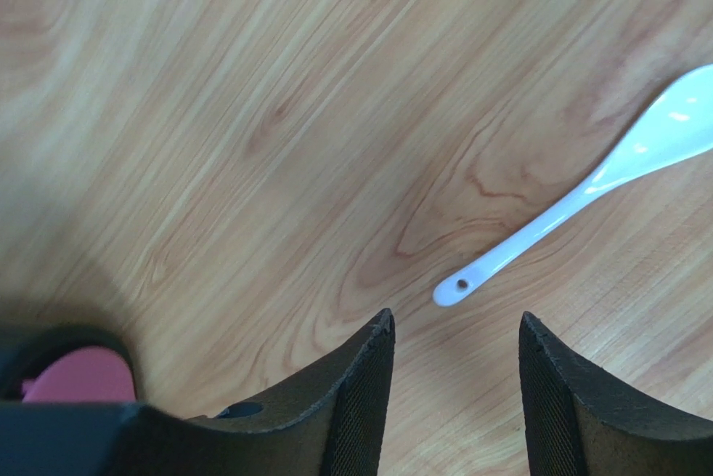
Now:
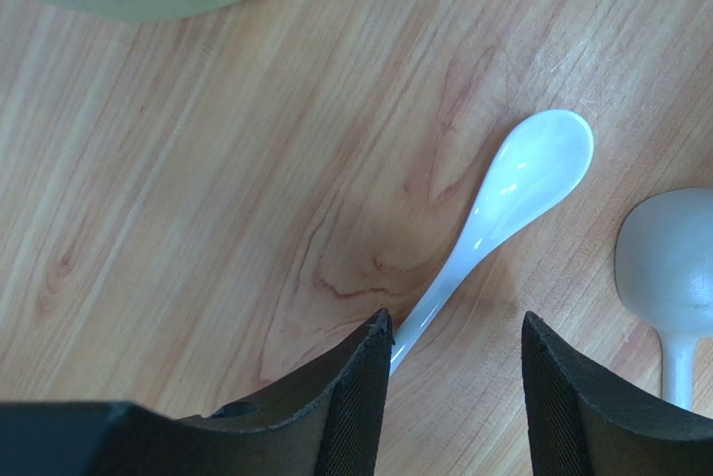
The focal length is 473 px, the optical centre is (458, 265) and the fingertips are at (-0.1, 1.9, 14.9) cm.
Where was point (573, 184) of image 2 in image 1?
out of view
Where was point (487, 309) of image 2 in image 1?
[609, 236]
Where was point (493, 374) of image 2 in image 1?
[595, 300]
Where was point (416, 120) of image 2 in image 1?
[593, 52]
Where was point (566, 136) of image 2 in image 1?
out of view
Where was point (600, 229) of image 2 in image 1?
out of view
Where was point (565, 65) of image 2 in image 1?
out of view
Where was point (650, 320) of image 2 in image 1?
out of view
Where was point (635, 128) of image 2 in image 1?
out of view
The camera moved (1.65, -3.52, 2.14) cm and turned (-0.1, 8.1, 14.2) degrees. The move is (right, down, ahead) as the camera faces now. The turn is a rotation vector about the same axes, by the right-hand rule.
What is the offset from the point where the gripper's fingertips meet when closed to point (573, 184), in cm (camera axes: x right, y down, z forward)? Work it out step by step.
Match in image 1: out of view, so can't triangulate
Depth ≈ 13.9 cm
Right of the camera = (x − centre x) × depth ÷ focal length = (573 − 458) × 13.9 ÷ 473 = 3.4 cm
Down from the camera = (y − centre y) × depth ÷ focal length = (184 − 265) × 13.9 ÷ 473 = -2.4 cm
From the fingertips = (right, down, depth) − fingertips = (3.4, -2.4, 13.9) − (-0.1, 1.9, 14.9) = (3.5, -4.3, -1.0) cm
Between the fingers? no
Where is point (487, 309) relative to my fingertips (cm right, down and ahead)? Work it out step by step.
Match in image 1: (609, 236)
Lens distortion: small
With the camera's turn undone = (609, 236) rotated by (0.1, -8.1, -14.2) degrees = (527, 209)
Parallax in y = 209 − 309 = -100 px
Pixels from centre = 209 − 265 = -56 px
Depth = (focal length × move down − pixels from centre × move ahead) ÷ parallax = (473 × (-3.52) − (-56) × 2.14) ÷ (-100) = (-1664.96 − (-119.84)) ÷ (-100) = -1545.12 ÷ (-100) = 15.5 cm
Right of the camera = (x − centre x) × depth ÷ focal length = (487 − 458) × 15.5 ÷ 473 = 1.0 cm
Down from the camera = (y − centre y) × depth ÷ focal length = (309 − 265) × 15.5 ÷ 473 = 1.4 cm
From the fingertips = (right, down, depth) − fingertips = (1.0, 1.4, 15.5) − (-0.1, 1.9, 14.9) = (1.1, -0.5, 0.6) cm
Between the fingers? maybe
